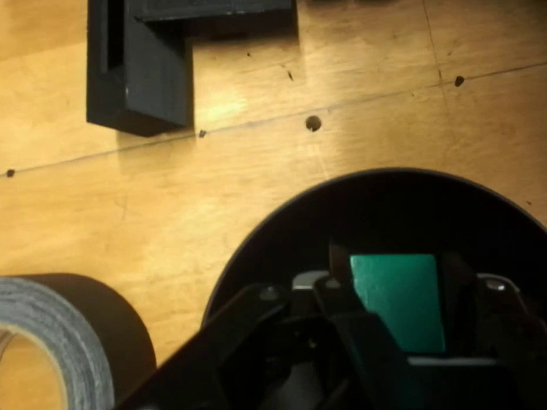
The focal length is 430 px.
the surface at 497,311 camera range: 0.10 meters.
the surface at 317,255 camera range: 0.21 meters.
the surface at 218,382 camera range: 0.09 meters.
